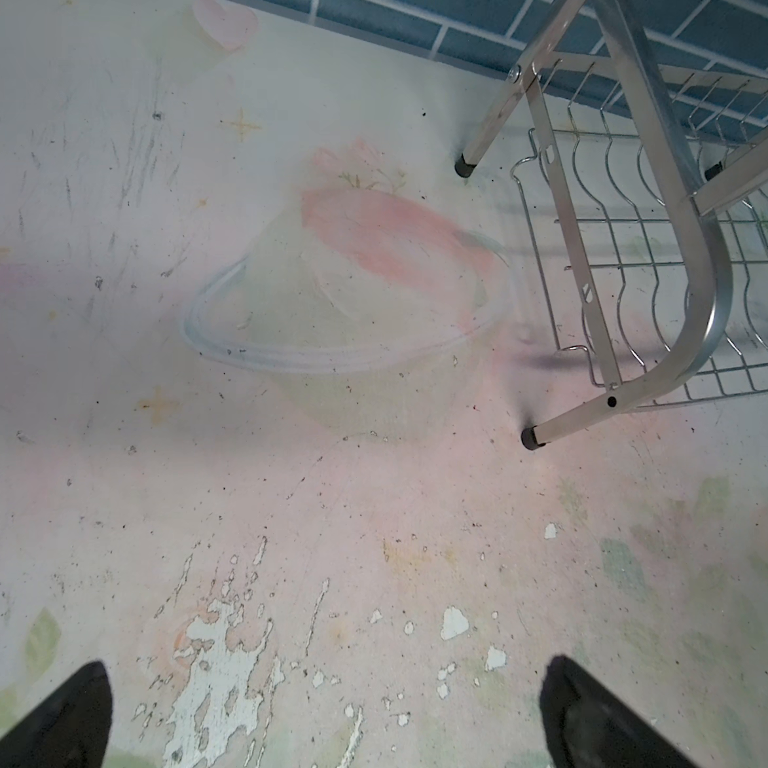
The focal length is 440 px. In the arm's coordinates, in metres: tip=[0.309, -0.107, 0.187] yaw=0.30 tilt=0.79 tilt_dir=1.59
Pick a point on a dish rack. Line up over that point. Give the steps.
Dish rack: pixel (696, 323)
Spot straight below the gripper: (244, 595)
Error right in the image ≈ 0.194 m
Error up in the image ≈ 0.119 m
Image right, in the arm's axes = (cos(yaw), sin(yaw)) = (cos(0.30), sin(0.30)) = (0.955, 0.296)
Image up, in the arm's axes = (-sin(yaw), cos(yaw)) = (-0.296, 0.955)
Move = error right × image right + error up × image up = 0.194 × (0.955, 0.296) + 0.119 × (-0.296, 0.955) = (0.150, 0.171) m
New position = tip + move = (0.309, -0.107) + (0.150, 0.171) = (0.459, 0.064) m
Distance to move = √(0.150² + 0.171²) = 0.227 m
Lined up before the move (within 0.02 m)? 0.227 ≥ 0.02, so no
